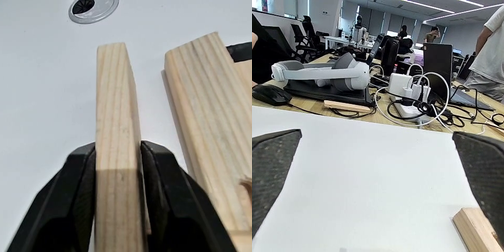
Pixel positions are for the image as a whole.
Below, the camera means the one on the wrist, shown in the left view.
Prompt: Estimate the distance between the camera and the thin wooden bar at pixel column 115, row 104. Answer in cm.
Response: About 9.3cm

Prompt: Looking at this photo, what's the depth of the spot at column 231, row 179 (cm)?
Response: About 7.6cm

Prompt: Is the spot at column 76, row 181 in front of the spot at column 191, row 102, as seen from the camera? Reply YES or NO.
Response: YES

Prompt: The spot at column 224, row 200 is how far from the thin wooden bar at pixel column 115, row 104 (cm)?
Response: About 7.2cm

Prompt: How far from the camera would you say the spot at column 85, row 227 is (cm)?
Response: About 6.0cm

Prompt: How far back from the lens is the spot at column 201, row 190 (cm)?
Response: About 6.0cm

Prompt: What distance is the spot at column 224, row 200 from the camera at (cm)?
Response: About 7.2cm

